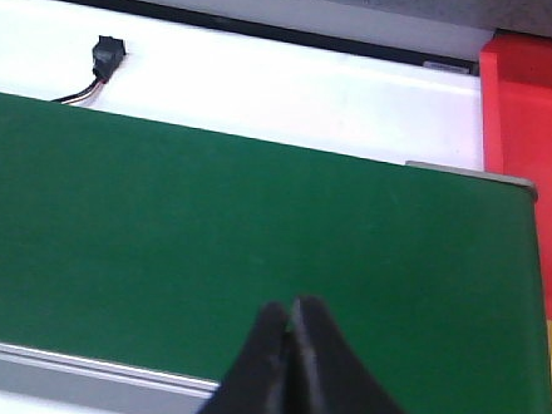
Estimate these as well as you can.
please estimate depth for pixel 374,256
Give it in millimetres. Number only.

329

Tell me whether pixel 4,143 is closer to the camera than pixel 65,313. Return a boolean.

false

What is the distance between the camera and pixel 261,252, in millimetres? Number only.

325

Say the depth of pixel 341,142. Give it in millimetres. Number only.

468

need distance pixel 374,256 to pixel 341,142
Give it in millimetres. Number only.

158

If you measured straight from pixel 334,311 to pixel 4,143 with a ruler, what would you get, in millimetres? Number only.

208

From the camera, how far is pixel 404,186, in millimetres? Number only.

356

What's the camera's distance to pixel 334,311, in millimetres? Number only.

309

